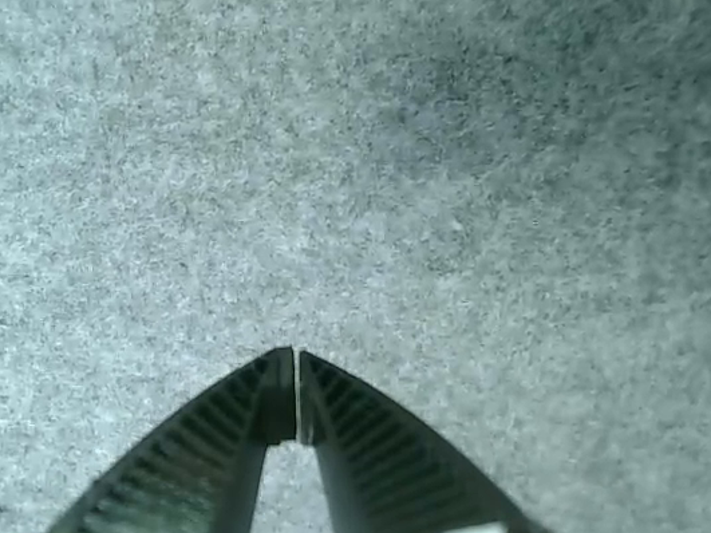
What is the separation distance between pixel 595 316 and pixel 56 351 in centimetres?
18.3

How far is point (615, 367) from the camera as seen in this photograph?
0.196 meters

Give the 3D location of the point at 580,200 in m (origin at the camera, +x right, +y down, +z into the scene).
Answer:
(0.066, -0.020, 0.182)

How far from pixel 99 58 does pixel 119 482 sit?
141 millimetres

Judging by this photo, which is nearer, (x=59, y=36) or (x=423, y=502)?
(x=423, y=502)

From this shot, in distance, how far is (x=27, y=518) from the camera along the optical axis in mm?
235

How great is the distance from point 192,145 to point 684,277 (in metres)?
0.156

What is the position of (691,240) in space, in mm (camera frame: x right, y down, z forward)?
(99, -8, 183)

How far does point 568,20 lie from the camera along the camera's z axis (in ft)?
0.555

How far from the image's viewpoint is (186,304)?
203 mm

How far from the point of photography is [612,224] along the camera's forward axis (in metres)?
0.184

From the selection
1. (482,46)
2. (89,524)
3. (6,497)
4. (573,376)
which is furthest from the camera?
(6,497)

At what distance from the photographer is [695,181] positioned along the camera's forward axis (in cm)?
17.8

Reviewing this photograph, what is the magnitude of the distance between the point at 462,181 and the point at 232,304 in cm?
8.5

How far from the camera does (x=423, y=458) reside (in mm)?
97

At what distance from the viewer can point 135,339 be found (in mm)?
209

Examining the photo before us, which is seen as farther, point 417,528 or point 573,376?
point 573,376

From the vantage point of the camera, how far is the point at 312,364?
5.11 inches

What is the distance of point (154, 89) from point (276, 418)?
11.6cm

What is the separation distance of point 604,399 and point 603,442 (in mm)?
16

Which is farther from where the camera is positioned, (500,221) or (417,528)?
(500,221)

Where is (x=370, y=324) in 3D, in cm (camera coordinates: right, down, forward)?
(0.5, 1.9, 19.9)

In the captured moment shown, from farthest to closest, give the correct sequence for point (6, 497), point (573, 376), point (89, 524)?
point (6, 497), point (573, 376), point (89, 524)
